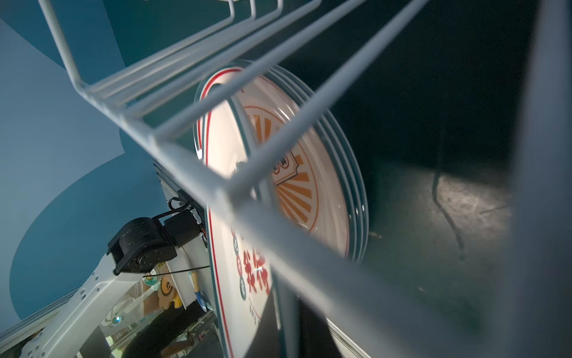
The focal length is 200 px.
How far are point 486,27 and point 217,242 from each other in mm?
230

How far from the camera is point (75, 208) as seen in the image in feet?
1.782

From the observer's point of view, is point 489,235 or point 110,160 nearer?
point 489,235

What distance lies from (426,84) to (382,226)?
0.092m

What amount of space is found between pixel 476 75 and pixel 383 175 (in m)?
0.066

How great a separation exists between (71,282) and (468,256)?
89.0 cm

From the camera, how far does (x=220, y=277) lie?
0.623 feet

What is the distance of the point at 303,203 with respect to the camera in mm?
145

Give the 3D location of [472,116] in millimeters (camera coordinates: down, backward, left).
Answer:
(-22, -93, -87)

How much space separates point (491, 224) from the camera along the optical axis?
0.337ft

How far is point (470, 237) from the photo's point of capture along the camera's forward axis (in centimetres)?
11.1

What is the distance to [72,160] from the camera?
0.516 m

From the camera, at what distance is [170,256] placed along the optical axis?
1.333 ft

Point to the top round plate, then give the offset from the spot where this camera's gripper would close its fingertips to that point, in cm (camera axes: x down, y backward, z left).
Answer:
(235, 310), offset (5.6, -6.5, 4.1)

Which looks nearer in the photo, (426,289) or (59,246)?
(426,289)

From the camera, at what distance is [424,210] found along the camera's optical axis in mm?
123

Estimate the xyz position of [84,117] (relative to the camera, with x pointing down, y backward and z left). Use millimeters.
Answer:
(-117, -512, 519)

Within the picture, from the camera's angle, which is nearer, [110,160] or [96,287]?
[96,287]
